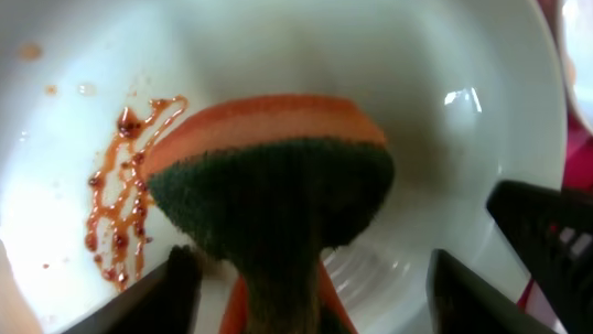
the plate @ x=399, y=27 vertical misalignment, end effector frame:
Up by 56mm.
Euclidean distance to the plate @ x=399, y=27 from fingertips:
75mm.
